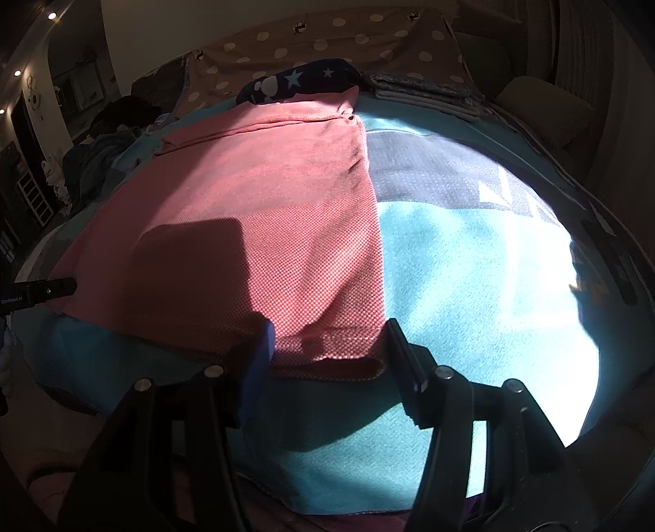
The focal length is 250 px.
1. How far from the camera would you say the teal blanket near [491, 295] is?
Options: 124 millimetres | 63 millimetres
124 millimetres
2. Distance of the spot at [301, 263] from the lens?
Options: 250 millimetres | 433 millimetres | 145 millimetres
145 millimetres
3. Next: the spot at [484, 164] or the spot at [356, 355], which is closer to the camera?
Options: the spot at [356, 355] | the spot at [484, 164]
the spot at [356, 355]
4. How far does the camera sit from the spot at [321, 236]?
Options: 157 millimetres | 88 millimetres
157 millimetres
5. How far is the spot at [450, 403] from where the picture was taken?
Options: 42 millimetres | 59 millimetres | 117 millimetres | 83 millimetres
59 millimetres
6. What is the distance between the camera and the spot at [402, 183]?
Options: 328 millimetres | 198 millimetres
198 millimetres
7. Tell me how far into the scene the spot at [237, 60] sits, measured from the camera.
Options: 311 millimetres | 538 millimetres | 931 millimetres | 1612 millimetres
931 millimetres
